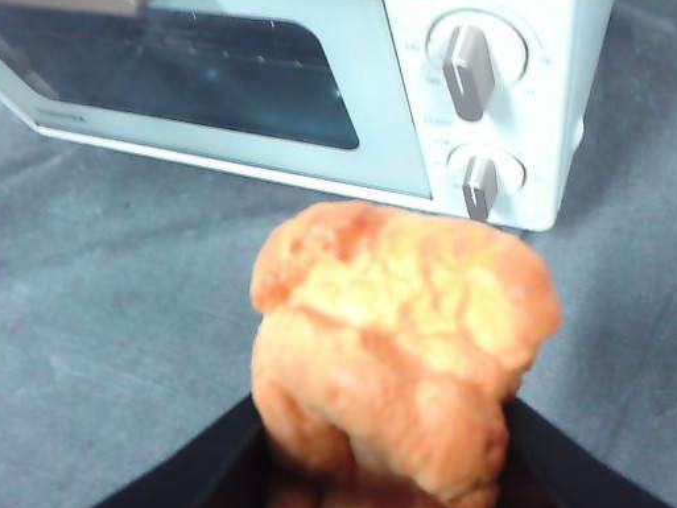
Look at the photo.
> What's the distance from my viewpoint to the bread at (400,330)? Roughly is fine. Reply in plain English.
The camera is 0.09 meters from the bread at (400,330).
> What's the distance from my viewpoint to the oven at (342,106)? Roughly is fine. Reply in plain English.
The camera is 0.28 meters from the oven at (342,106).
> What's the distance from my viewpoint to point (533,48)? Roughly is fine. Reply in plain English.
The camera is 0.20 meters from point (533,48).
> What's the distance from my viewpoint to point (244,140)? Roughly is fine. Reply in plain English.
The camera is 0.35 meters from point (244,140).
